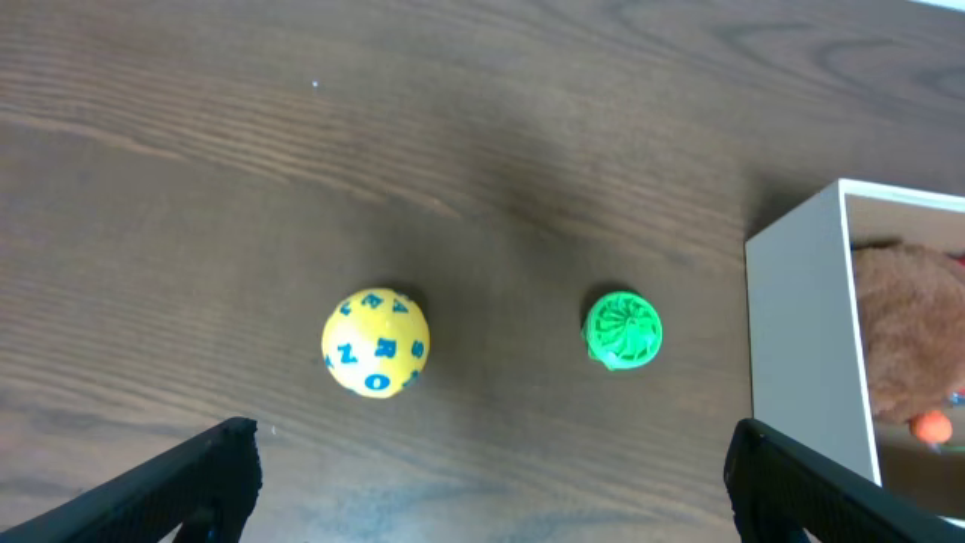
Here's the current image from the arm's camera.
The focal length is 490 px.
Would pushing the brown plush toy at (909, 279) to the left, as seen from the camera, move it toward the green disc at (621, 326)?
yes
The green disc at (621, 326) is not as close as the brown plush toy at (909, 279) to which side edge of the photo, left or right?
right
